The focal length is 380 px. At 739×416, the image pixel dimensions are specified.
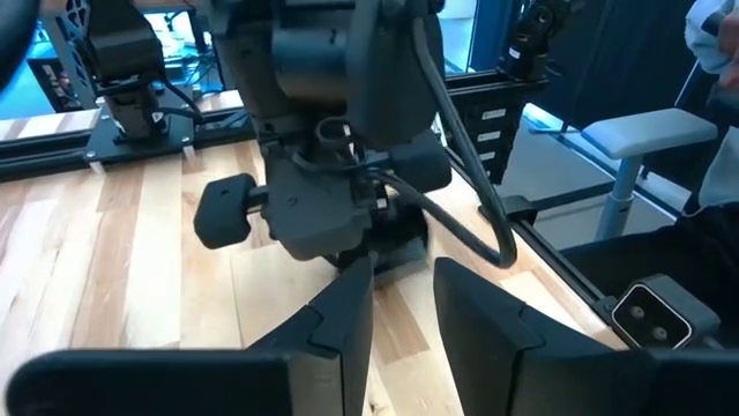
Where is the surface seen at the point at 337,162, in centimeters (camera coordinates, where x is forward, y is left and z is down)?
(22.3, 2.0, -2.9)

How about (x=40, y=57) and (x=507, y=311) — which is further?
(x=40, y=57)

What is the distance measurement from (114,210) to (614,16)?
89.46 inches

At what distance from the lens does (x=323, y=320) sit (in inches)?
2.66

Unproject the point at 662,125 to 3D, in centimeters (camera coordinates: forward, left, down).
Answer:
(66.5, -52.1, -15.5)

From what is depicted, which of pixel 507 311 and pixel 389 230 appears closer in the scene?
pixel 507 311

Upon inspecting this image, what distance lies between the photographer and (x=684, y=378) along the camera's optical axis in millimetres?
35

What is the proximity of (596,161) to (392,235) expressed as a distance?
2.040 metres

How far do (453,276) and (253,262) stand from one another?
0.945ft

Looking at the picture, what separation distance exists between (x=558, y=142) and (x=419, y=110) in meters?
2.255

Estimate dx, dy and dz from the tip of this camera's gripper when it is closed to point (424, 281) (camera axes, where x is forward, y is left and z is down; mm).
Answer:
(222, -36, 43)

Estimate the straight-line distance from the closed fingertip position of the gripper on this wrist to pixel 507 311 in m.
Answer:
0.041

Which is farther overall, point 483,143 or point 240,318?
point 483,143

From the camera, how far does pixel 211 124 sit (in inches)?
19.90

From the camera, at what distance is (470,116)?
61.9 centimetres

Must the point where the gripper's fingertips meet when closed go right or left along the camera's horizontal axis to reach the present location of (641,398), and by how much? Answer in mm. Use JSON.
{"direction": "right", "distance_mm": 16}

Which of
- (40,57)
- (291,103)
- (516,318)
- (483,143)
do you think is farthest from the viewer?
(40,57)

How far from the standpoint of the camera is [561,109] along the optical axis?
2.275 m

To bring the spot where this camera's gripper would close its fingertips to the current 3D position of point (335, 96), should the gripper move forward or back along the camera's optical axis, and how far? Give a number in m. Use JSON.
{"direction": "forward", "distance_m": 0.066}

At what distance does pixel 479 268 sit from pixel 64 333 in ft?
1.135

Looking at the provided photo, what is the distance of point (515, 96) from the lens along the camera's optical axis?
0.631 metres

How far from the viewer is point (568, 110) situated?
223.3 centimetres

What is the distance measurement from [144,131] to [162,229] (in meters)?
0.165

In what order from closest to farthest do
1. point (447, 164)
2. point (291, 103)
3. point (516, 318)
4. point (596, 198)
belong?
point (516, 318) < point (291, 103) < point (447, 164) < point (596, 198)

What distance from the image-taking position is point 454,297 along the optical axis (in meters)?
0.087

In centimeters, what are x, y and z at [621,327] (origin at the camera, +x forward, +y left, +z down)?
(28.1, -19.0, 8.8)

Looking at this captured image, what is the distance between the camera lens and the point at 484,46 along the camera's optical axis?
2.571 meters
